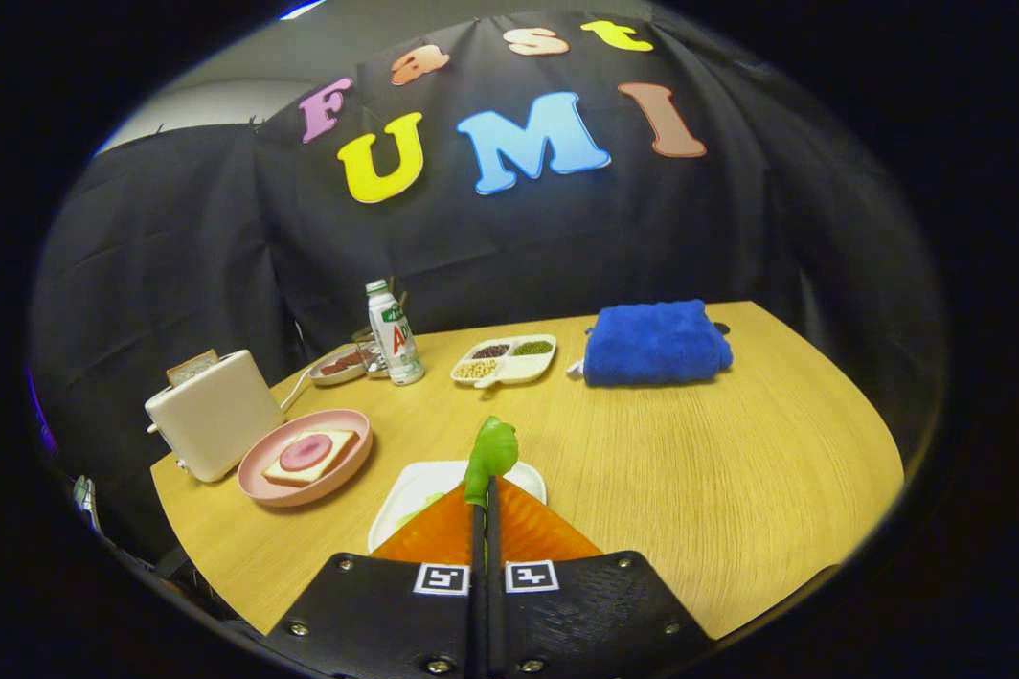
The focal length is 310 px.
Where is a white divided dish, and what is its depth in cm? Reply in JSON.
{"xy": [528, 369], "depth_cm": 45.8}
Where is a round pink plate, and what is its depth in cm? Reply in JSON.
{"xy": [269, 490], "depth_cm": 27.9}
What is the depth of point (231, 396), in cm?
35.5
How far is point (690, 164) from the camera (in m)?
0.506
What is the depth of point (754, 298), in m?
0.607
